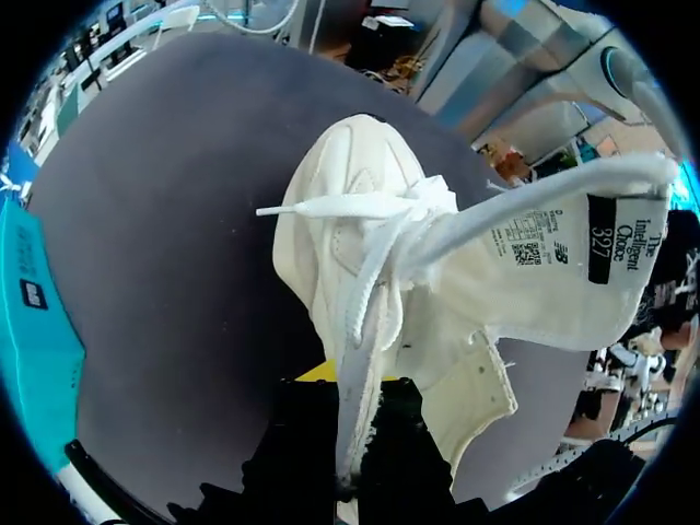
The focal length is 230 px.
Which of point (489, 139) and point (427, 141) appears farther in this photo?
point (489, 139)

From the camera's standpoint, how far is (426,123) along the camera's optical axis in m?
0.34

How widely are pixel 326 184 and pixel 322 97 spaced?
30.7 centimetres

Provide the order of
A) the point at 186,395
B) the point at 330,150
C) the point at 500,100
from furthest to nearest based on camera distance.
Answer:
the point at 500,100 → the point at 186,395 → the point at 330,150

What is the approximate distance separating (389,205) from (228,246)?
196 mm

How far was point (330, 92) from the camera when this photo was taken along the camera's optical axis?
0.994 ft

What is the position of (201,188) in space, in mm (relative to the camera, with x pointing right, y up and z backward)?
(-173, 94, -223)

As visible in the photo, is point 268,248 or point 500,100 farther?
point 500,100

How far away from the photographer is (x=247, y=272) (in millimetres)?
219

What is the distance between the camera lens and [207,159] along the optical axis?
0.23 meters

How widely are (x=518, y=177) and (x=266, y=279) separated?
2.04 m

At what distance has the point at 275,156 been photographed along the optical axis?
25.4 centimetres

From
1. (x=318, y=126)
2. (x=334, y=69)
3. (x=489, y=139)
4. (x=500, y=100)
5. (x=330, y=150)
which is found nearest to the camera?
(x=330, y=150)

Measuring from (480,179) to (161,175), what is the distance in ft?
1.63

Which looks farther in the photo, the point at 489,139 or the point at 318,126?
the point at 489,139

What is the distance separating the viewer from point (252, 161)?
0.805 feet

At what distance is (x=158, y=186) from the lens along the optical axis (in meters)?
0.21

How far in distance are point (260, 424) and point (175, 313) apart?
14.5cm

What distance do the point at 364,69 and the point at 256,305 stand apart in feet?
6.83

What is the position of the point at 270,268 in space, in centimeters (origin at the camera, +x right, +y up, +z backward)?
(-7.8, 0.0, -22.6)

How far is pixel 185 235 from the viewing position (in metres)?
0.21

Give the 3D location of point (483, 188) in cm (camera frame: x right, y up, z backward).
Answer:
(23.7, 13.8, -33.5)

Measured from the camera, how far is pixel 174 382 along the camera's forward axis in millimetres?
171
